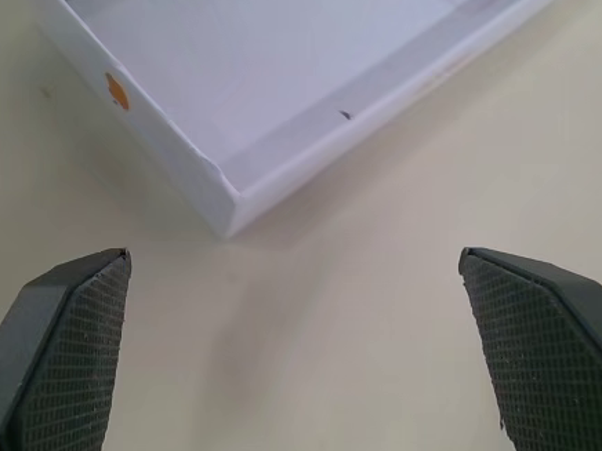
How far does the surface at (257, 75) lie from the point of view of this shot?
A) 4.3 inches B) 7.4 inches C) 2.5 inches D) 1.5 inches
B) 7.4 inches
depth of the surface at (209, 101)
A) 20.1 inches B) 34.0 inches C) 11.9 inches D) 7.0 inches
D) 7.0 inches
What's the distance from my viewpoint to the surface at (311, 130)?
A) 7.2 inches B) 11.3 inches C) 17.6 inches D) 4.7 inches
A) 7.2 inches
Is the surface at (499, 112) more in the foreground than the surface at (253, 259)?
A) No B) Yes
A) No
